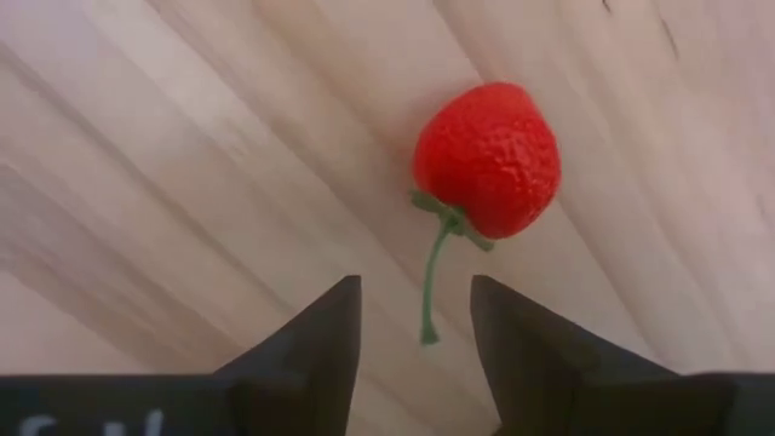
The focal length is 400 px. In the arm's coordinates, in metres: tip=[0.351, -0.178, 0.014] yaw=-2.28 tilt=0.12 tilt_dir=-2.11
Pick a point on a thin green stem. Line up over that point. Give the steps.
Thin green stem: pixel (429, 337)
Going straight down, the gripper lands at: (407, 251)
Error right in the picture: about 0.009 m
Error up in the picture: about -0.035 m
Picture right, in the arm's axes = (cos(yaw), sin(yaw)) = (cos(-2.28), sin(-2.28)) = (-0.651, -0.759)
Picture up, in the arm's axes = (-sin(yaw), cos(yaw)) = (0.759, -0.651)
Move = error right * picture right + error up * picture up = 0.009 * (-0.651, -0.759) + (-0.035) * (0.759, -0.651) = (-0.032, 0.016) m
Target = tip + move = (0.351, -0.178) + (-0.032, 0.016) = (0.319, -0.162) m
Length of the move = sqrt((-0.032)^2 + 0.016^2) = 0.036 m
Lined up before the move (within 0.02 m)? 0.036 >= 0.02, so no
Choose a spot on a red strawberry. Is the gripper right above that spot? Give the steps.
Red strawberry: pixel (486, 153)
Going straight down, the gripper lands at: (407, 251)
Error right in the picture: about 0.015 m
Error up in the picture: about 0.038 m
Picture right, in the arm's axes = (cos(yaw), sin(yaw)) = (cos(-2.28), sin(-2.28)) = (-0.651, -0.759)
Picture up, in the arm's axes = (-sin(yaw), cos(yaw)) = (0.759, -0.651)
Move = error right * picture right + error up * picture up = 0.015 * (-0.651, -0.759) + 0.038 * (0.759, -0.651) = (0.019, -0.036) m
Target = tip + move = (0.351, -0.178) + (0.019, -0.036) = (0.370, -0.214) m
Length of the move = sqrt(0.019^2 + (-0.036)^2) = 0.041 m
Lined up (within 0.02 m)? 0.041 >= 0.02, so no
